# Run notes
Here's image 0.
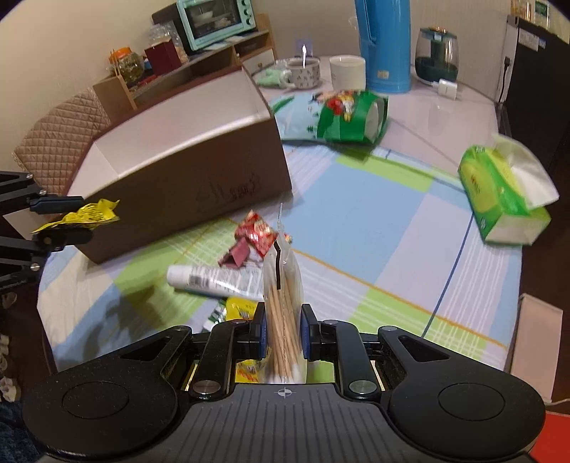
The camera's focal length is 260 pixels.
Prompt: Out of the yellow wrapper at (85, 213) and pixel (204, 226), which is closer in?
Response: The yellow wrapper at (85, 213), it seems.

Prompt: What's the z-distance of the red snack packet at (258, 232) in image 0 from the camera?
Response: The red snack packet at (258, 232) in image 0 sits about 317 mm away.

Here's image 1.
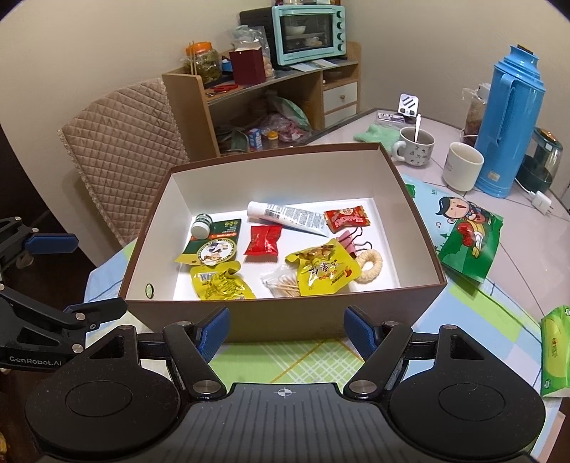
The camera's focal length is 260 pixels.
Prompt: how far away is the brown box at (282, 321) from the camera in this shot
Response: Looks like 267 mm.

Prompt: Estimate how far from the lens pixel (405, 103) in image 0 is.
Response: About 487 mm.

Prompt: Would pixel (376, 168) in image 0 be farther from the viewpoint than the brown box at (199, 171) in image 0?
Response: yes

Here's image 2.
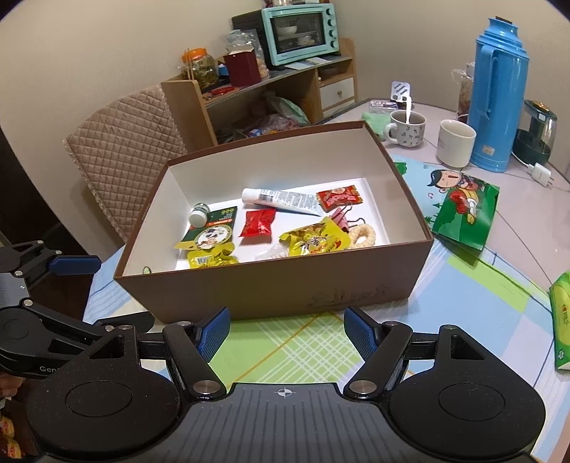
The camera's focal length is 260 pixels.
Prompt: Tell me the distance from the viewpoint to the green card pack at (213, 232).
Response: The green card pack at (213, 232) sits about 428 mm away.

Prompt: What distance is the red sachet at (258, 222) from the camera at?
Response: It's about 402 mm away.

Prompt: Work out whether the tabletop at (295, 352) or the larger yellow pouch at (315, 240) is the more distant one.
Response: The larger yellow pouch is further away.

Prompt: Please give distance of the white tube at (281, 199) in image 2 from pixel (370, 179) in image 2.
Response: My estimate is 154 mm.

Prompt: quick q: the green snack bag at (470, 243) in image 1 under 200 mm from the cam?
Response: no

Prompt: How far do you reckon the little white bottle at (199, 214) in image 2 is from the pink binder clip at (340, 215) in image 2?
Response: It comes to 229 mm.

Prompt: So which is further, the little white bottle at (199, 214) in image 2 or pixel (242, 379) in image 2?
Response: The little white bottle at (199, 214) in image 2, by depth.

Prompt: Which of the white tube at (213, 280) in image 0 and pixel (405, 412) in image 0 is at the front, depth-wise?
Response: Pixel (405, 412) in image 0 is closer.

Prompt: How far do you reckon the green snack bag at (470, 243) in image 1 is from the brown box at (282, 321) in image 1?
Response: That's roughly 286 mm.

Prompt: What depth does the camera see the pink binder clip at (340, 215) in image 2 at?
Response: It's roughly 383 mm from the lens.

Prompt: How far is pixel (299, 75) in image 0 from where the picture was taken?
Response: That's 543 mm.

